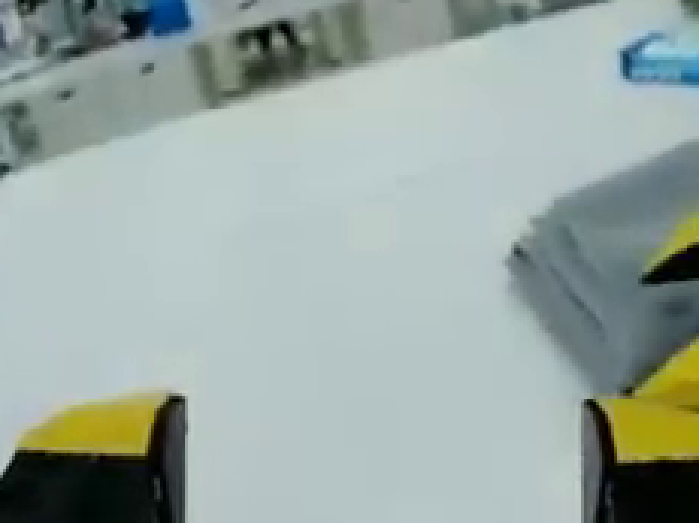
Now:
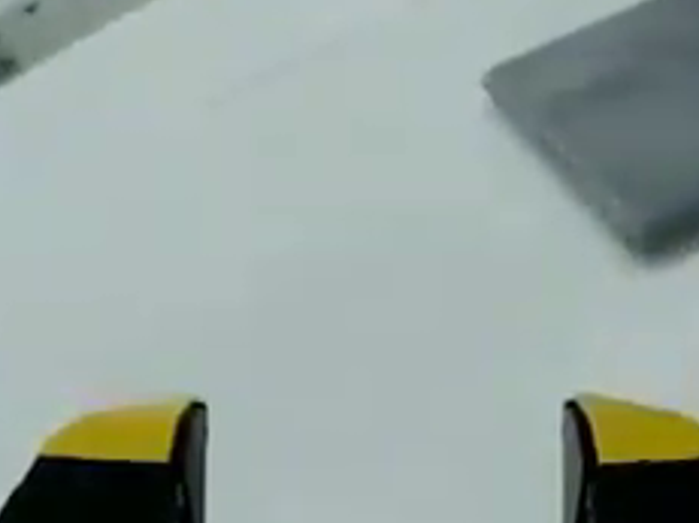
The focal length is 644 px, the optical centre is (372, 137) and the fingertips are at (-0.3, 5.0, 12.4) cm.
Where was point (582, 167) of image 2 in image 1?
[605, 321]
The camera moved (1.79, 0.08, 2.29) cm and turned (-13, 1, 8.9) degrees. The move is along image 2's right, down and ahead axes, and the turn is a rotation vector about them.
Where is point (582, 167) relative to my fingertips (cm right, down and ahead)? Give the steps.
Match in image 1: (605, 321)
Lens distortion: too large to triangulate
Depth ≈ 30.0 cm
Right of the camera ≈ 10.2 cm
Down from the camera ≈ 1.5 cm
From the fingertips = (right, down, depth) - fingertips = (10.2, 1.5, 30.0) - (-0.3, 5.0, 12.4) = (10.5, -3.5, 17.6) cm
If I closed now, would that point be between the fingertips? no
